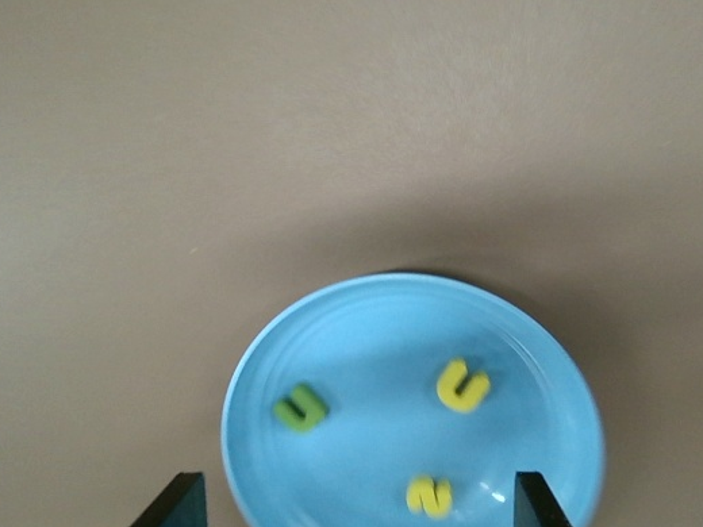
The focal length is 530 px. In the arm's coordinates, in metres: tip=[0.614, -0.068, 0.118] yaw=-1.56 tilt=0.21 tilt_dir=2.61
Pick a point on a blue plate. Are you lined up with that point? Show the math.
Blue plate: at (364, 477)
Going straight down, the gripper lands at: (399, 346)
Gap right in the picture ≈ -0.021 m
Gap up in the picture ≈ -0.079 m
Picture right, in the arm's axes = (cos(yaw), sin(yaw)) = (cos(-1.56), sin(-1.56)) = (0.011, -1.000)
Picture up, in the arm's axes = (-sin(yaw), cos(yaw)) = (1.000, 0.011)
Move = gap right · picture right + gap up · picture up = -0.021 · (0.011, -1.000) + (-0.079) · (1.000, 0.011) = (-0.079, 0.020) m
Goal = tip + move = (0.614, -0.068) + (-0.079, 0.020) = (0.535, -0.048) m
Length of the move = √((-0.079)² + 0.020²) = 0.081 m
Lined up (within 0.02 m)? 0.081 ≥ 0.02, so no
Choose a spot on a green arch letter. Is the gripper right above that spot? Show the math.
Green arch letter: at (300, 408)
Going straight down, the gripper lands at: (399, 346)
Gap right in the picture ≈ -0.055 m
Gap up in the picture ≈ -0.038 m
Picture right, in the arm's axes = (cos(yaw), sin(yaw)) = (cos(-1.56), sin(-1.56)) = (0.011, -1.000)
Picture up, in the arm's axes = (-sin(yaw), cos(yaw)) = (1.000, 0.011)
Move = gap right · picture right + gap up · picture up = -0.055 · (0.011, -1.000) + (-0.038) · (1.000, 0.011) = (-0.039, 0.055) m
Goal = tip + move = (0.614, -0.068) + (-0.039, 0.055) = (0.575, -0.013) m
Length of the move = √((-0.039)² + 0.055²) = 0.067 m
Lined up (within 0.02 m)? 0.067 ≥ 0.02, so no
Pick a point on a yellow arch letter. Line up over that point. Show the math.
Yellow arch letter: at (464, 385)
Going straight down, the gripper lands at: (399, 346)
Gap right in the picture ≈ 0.034 m
Gap up in the picture ≈ -0.020 m
Picture right, in the arm's axes = (cos(yaw), sin(yaw)) = (cos(-1.56), sin(-1.56)) = (0.011, -1.000)
Picture up, in the arm's axes = (-sin(yaw), cos(yaw)) = (1.000, 0.011)
Move = gap right · picture right + gap up · picture up = 0.034 · (0.011, -1.000) + (-0.020) · (1.000, 0.011) = (-0.020, -0.034) m
Goal = tip + move = (0.614, -0.068) + (-0.020, -0.034) = (0.594, -0.102) m
Length of the move = √((-0.020)² + (-0.034)²) = 0.039 m
Lined up to begin with (within 0.02 m)? 0.039 ≥ 0.02, so no
